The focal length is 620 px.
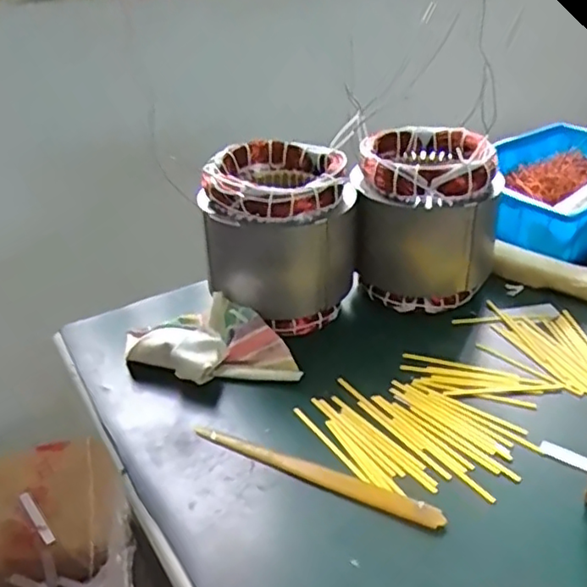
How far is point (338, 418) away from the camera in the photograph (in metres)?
0.54

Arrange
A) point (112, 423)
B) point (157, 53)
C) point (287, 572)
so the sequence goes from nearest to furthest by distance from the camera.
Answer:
1. point (287, 572)
2. point (112, 423)
3. point (157, 53)

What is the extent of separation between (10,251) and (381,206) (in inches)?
23.07

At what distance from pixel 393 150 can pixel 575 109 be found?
1117 mm

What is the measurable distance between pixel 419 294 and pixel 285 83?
3.187 feet

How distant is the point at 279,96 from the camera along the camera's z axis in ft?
4.83

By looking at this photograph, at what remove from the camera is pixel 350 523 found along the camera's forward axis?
452 mm

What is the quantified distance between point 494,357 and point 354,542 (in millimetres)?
249

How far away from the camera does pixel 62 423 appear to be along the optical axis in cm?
110.0

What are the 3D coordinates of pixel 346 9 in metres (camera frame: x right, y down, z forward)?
(0.111, -0.592, 1.298)

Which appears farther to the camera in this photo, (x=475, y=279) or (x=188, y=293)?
(x=188, y=293)

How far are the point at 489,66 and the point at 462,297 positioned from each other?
1.00 metres

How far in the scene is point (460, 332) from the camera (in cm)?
64.2

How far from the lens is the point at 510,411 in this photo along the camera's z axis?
0.54 meters

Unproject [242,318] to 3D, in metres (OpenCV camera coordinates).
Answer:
(-0.050, 0.025, 0.608)

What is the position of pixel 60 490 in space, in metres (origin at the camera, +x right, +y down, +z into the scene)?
(-0.350, 0.295, 0.940)

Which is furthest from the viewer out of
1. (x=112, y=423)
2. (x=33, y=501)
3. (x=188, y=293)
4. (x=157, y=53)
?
(x=157, y=53)

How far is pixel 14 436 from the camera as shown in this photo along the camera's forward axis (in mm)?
1065

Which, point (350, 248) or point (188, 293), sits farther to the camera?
point (188, 293)

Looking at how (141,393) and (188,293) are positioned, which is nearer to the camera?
(141,393)

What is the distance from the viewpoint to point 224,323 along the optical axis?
613mm

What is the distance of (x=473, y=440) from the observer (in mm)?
512

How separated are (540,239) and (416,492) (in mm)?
367
